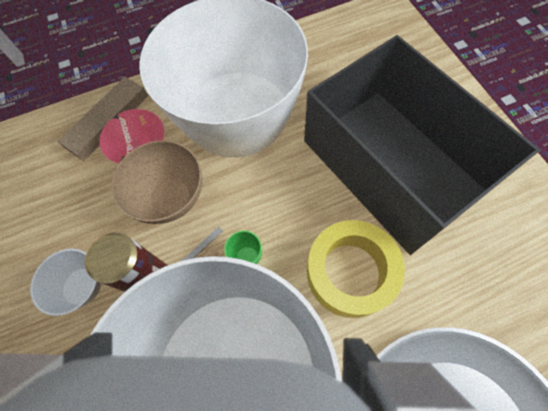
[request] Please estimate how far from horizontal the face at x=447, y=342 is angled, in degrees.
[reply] 24 deg
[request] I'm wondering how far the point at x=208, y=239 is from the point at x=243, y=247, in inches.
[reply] 2.0 inches
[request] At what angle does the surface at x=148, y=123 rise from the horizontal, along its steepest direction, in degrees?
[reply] 40 deg
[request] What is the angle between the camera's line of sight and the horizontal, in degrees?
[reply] 67 deg
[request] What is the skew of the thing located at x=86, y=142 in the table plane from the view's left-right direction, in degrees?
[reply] 56 deg
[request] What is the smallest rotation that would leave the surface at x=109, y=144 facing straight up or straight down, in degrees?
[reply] 41 deg
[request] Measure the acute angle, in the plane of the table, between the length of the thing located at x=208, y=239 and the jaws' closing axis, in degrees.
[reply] 47 deg
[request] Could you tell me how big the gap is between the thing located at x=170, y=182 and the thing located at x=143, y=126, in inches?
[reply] 0.4 inches
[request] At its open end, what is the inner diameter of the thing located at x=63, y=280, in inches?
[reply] 3.1 inches
